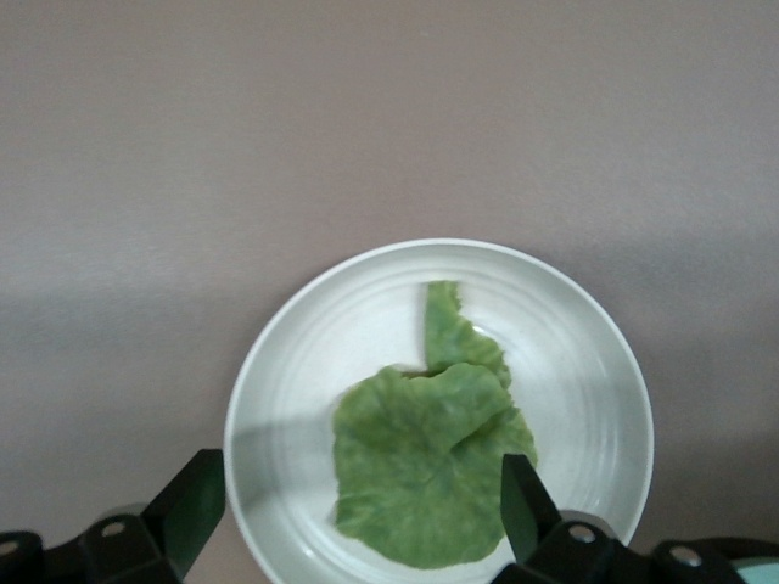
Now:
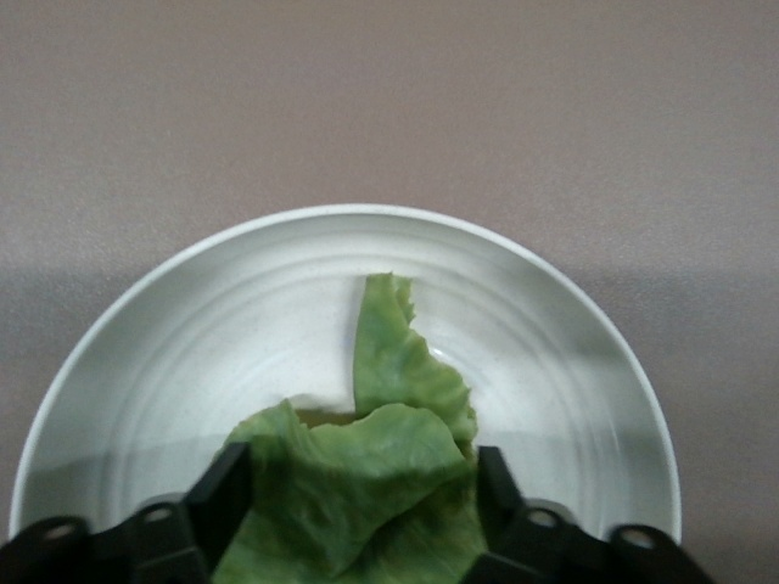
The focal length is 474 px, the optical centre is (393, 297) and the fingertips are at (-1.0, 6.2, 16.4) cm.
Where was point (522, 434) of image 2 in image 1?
[542, 381]
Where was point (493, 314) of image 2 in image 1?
[516, 301]
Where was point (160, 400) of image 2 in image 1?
[297, 378]
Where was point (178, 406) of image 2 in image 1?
[309, 381]
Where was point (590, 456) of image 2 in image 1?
[591, 393]
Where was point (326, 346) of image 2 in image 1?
[405, 331]
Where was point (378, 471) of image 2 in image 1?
[452, 407]
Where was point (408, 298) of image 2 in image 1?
[456, 295]
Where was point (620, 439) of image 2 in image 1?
[610, 380]
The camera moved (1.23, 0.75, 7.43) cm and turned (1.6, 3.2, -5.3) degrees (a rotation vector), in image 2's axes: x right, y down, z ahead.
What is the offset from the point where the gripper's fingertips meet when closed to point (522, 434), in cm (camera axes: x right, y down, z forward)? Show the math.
In image 1: (542, 381)
Lens distortion: small
Without the rotation = (542, 381) rotated by (-1.6, -3.2, 5.3) degrees = (505, 405)
Disparity in y = 405 - 434 = -29 px
Pixels from centre = 405 - 297 = 108 px
Depth = (focal length * move down - pixels from centre * move ahead) / disparity = (474 * 0.75 - 108 * 7.43) / (-29) = (355.5 - 802.44) / (-29) = -446.94 / (-29) = 15.4 cm
Right of the camera = (x - centre x) * depth / focal length = (522 - 393) * 15.4 / 474 = 4.2 cm
Down from the camera = (y - centre y) * depth / focal length = (434 - 297) * 15.4 / 474 = 4.5 cm
From the fingertips = (right, down, depth) - fingertips = (4.2, 4.5, 15.4) - (-1.0, 6.2, 16.4) = (5.2, -1.7, -1.0) cm
If I closed now, would that point be between the fingertips? no
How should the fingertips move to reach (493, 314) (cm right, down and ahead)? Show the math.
In image 1: (516, 301)
Lens distortion: small
Without the rotation = (516, 301) rotated by (-1.6, -3.2, 5.3) degrees = (487, 324)
Disparity in y = 324 - 314 = 10 px
Pixels from centre = 324 - 297 = 27 px
Depth = (focal length * move down - pixels from centre * move ahead) / disparity = (474 * 0.75 - 27 * 7.43) / 10 = (355.5 - 200.61) / 10 = 154.89 / 10 = 15.5 cm
Right of the camera = (x - centre x) * depth / focal length = (493 - 393) * 15.5 / 474 = 3.3 cm
Down from the camera = (y - centre y) * depth / focal length = (314 - 297) * 15.5 / 474 = 0.6 cm
From the fingertips = (right, down, depth) - fingertips = (3.3, 0.6, 15.5) - (-1.0, 6.2, 16.4) = (4.3, -5.6, -0.9) cm
If I closed now, would that point be between the fingertips? no
